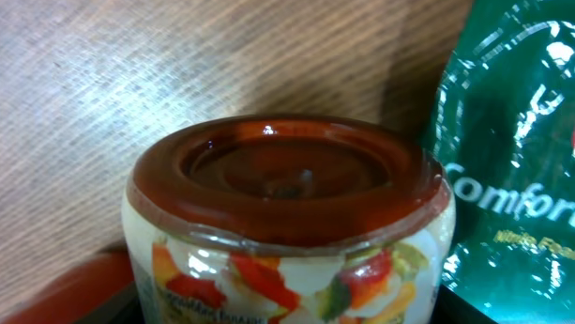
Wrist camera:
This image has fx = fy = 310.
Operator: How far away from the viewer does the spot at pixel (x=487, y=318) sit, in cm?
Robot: Its depth is about 6 cm.
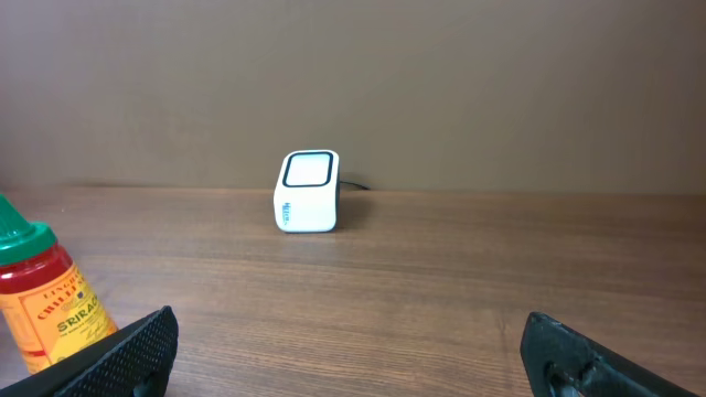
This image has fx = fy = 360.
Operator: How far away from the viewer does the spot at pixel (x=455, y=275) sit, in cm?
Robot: Its depth is about 41 cm.
